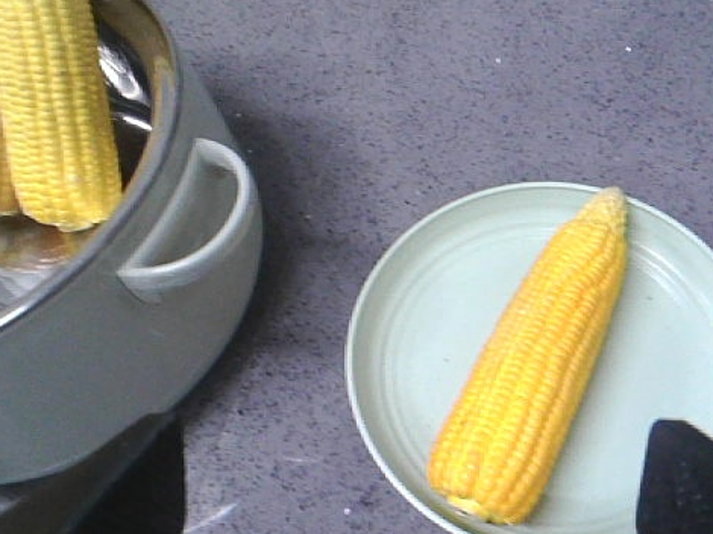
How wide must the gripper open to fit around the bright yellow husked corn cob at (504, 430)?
4.8 centimetres wide.
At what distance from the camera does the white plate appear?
I'd say 37.2 centimetres.
